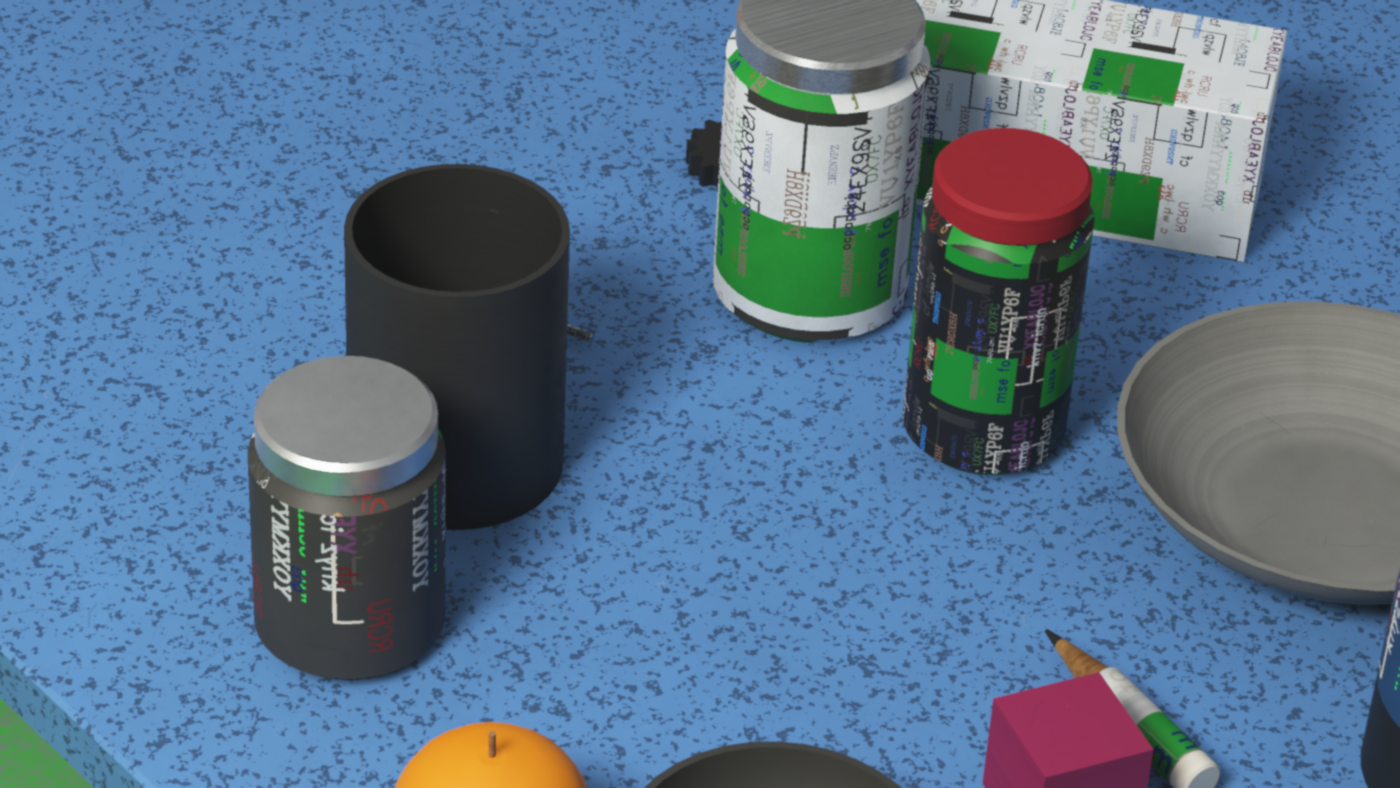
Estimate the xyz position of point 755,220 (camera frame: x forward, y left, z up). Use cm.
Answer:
(150.3, -2.2, 7.0)

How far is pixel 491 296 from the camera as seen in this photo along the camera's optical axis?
1.37 metres

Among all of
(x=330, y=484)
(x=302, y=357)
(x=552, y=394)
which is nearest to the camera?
(x=330, y=484)

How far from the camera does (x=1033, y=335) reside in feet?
4.68

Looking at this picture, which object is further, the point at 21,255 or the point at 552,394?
the point at 21,255

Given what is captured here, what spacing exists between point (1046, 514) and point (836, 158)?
0.533 feet

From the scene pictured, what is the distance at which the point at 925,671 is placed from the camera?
138.5 centimetres

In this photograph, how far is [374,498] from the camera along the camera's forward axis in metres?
1.31

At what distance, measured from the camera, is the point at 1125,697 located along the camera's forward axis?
4.445ft

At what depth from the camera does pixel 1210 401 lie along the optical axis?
1.50 meters

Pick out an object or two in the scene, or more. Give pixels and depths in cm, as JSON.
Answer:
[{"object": "box", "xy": [1117, 106], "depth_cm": 156.2}, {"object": "marker", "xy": [1150, 720], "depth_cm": 134.6}]

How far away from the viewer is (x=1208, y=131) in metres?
1.56

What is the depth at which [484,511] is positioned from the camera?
1432 mm

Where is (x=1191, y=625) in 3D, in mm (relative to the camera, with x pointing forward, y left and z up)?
(1412, -186, -87)

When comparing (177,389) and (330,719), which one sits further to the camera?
(177,389)

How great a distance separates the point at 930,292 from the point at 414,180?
0.20 meters

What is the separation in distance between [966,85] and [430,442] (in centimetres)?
35.8

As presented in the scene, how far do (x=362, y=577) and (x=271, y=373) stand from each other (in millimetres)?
198
